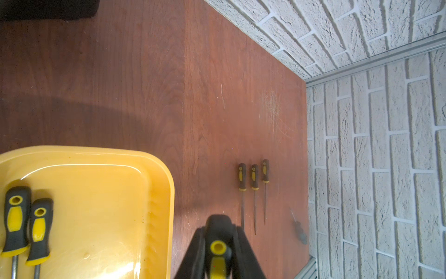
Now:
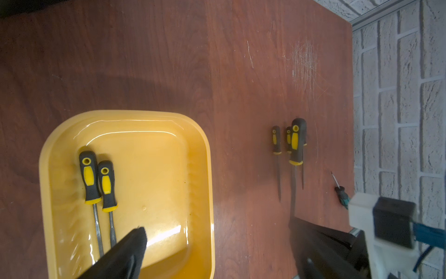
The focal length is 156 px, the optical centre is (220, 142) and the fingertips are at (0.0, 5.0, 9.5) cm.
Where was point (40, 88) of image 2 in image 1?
out of view
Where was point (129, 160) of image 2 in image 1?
[77, 197]
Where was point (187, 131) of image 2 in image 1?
[152, 168]
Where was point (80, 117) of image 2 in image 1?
[16, 152]
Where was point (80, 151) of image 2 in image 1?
[9, 186]
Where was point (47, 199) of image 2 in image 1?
out of view
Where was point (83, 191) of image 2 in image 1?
[2, 238]
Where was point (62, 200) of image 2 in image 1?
out of view
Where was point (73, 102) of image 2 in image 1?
[13, 127]
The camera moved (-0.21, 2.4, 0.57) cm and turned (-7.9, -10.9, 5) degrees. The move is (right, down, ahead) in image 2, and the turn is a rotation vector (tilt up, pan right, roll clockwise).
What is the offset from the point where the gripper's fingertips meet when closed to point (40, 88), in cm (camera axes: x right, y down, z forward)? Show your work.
In image 1: out of view, so can't triangulate
Depth ≈ 18.1 cm
Right of the camera ≈ -20.9 cm
Down from the camera ≈ -5.9 cm
From the fingertips = (right, down, depth) - fingertips = (-20.9, -5.9, 18.1) - (0.0, 5.0, 9.5) = (-20.9, -10.9, 8.6) cm
Between the fingers? no
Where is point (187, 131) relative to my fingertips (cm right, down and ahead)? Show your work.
In image 1: (152, 168)
Lens distortion: small, but non-square pixels can throw off triangulation
Depth ≈ 22.6 cm
Right of the camera = (x - centre x) × depth / focal length = (187 - 220) × 22.6 / 156 = -4.8 cm
Down from the camera = (y - centre y) × depth / focal length = (131 - 142) × 22.6 / 156 = -1.6 cm
From the fingertips = (right, down, depth) - fingertips = (-4.8, -1.6, 22.6) - (0.0, 5.0, 9.5) = (-4.8, -6.6, 13.1) cm
Between the fingers? no
